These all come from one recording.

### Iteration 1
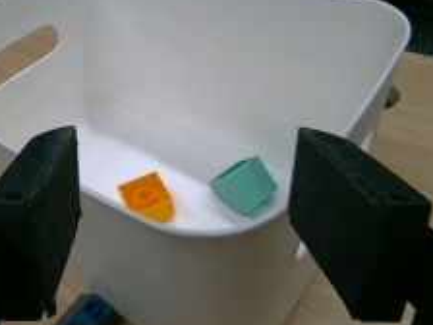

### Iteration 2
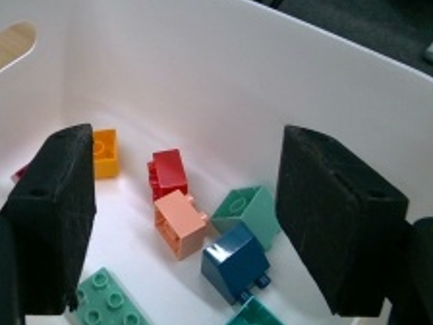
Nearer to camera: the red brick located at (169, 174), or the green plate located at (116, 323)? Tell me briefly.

The green plate, it seems.

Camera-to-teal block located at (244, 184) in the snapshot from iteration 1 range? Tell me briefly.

302 millimeters from the camera.

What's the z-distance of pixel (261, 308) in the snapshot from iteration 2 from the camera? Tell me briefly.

Approximately 247 millimeters.

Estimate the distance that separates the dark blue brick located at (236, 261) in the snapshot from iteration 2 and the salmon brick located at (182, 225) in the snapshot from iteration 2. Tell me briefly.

Looks like 39 millimeters.

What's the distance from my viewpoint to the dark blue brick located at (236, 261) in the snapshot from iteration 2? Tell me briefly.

It's about 256 millimeters away.

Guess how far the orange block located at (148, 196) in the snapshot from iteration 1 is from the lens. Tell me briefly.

Approximately 306 millimeters.

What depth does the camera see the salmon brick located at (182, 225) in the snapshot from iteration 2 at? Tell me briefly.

Estimated at 263 millimeters.

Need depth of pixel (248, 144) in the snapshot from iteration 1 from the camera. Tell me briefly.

I'd say 350 millimeters.

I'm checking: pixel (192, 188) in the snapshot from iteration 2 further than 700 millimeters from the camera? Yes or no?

No.

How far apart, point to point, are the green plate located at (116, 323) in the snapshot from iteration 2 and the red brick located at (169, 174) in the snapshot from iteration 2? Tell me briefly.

Roughly 99 millimeters.

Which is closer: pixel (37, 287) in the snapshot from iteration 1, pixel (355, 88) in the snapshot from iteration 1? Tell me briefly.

Going with pixel (37, 287) in the snapshot from iteration 1.

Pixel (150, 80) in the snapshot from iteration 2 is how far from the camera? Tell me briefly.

It's about 304 millimeters away.

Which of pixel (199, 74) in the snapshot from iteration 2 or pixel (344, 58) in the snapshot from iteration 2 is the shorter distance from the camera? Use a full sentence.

Pixel (344, 58) in the snapshot from iteration 2 is closer to the camera.

